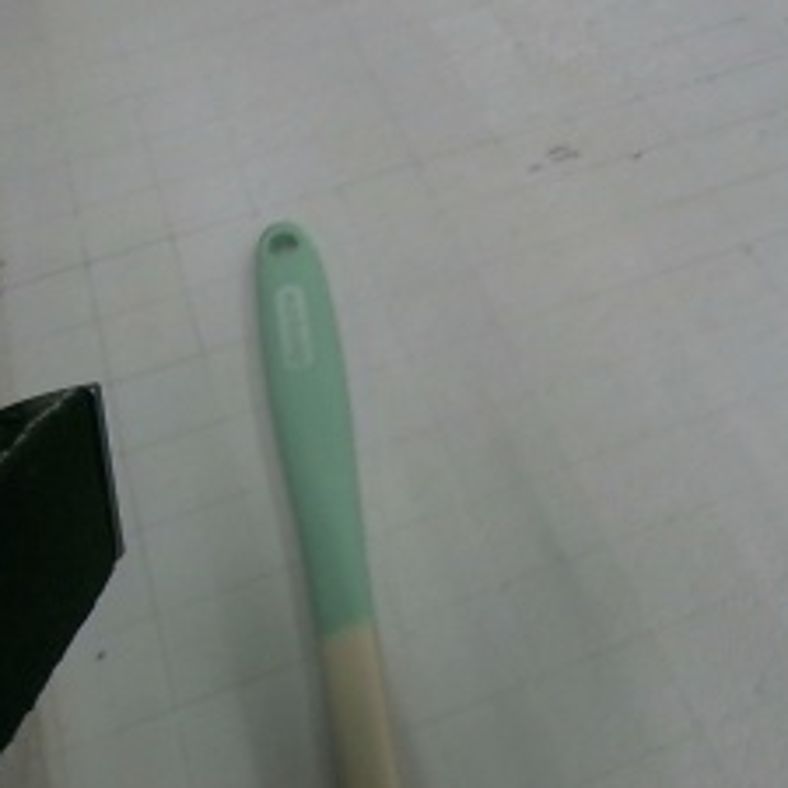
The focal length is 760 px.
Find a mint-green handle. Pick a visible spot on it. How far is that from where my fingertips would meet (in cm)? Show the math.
Where the fingertips would meet: at (454, 425), depth ≈ 11.2 cm
Mint-green handle: at (299, 351), depth ≈ 19.1 cm
Forward = object depth - fingertip depth = 19.1 - 11.2 = 7.9 cm
Right of the fingertips ≈ -3.3 cm
Down from the fingertips ≈ -1.4 cm
Straight-line distance = √(forward² + right² + down²) = √(7.9² + (-3.3)² + (-1.4)²) = 8.7 cm
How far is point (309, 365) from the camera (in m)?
0.189
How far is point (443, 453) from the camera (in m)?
0.177
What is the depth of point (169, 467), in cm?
17.9
